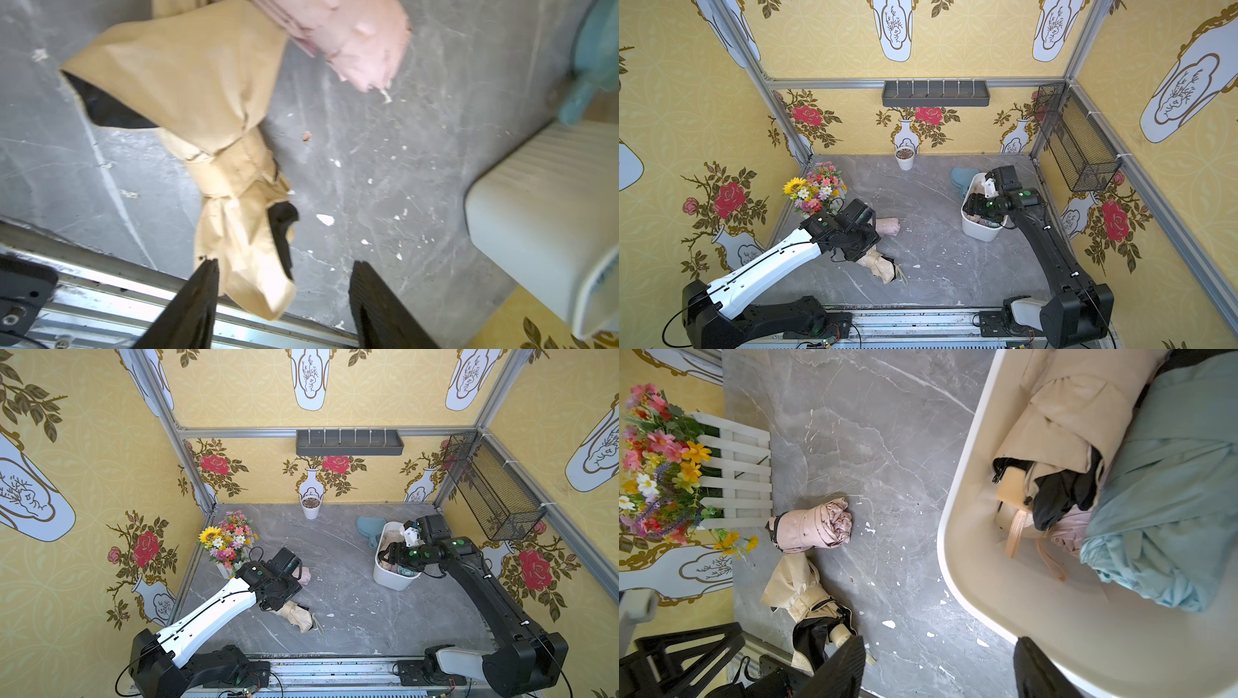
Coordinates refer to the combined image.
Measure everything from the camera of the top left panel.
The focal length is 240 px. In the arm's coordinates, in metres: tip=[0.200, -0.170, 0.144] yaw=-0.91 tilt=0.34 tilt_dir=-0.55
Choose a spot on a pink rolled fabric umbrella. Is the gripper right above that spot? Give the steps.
Pink rolled fabric umbrella: at (329, 6)
Where the gripper would land: (244, 178)
Offset right in the picture ≈ 0.062 m
Offset up in the picture ≈ 0.103 m
Picture right, in the arm's axes = (cos(yaw), sin(yaw)) = (cos(-0.91), sin(-0.91)) = (0.614, -0.790)
Picture up, in the arm's axes = (-sin(yaw), cos(yaw)) = (0.790, 0.614)
Move = offset right × picture right + offset up × picture up = 0.062 × (0.614, -0.790) + 0.103 × (0.790, 0.614) = (0.119, 0.014) m
New position = tip + move = (0.200, -0.170) + (0.119, 0.014) = (0.319, -0.156) m
Length of the move = √(0.119² + 0.014²) = 0.120 m
Lined up (within 0.02 m)? 0.120 ≥ 0.02, so no
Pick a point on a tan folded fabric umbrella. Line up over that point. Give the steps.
Tan folded fabric umbrella: at (211, 109)
Where the gripper would land: (244, 178)
Offset right in the picture ≈ -0.018 m
Offset up in the picture ≈ 0.048 m
Picture right, in the arm's axes = (cos(yaw), sin(yaw)) = (cos(-0.91), sin(-0.91)) = (0.614, -0.790)
Picture up, in the arm's axes = (-sin(yaw), cos(yaw)) = (0.790, 0.614)
Move = offset right × picture right + offset up × picture up = -0.018 × (0.614, -0.790) + 0.048 × (0.790, 0.614) = (0.027, 0.044) m
New position = tip + move = (0.200, -0.170) + (0.027, 0.044) = (0.227, -0.126) m
Length of the move = √(0.027² + 0.044²) = 0.052 m
Lined up already (within 0.02 m)? 0.052 ≥ 0.02, so no
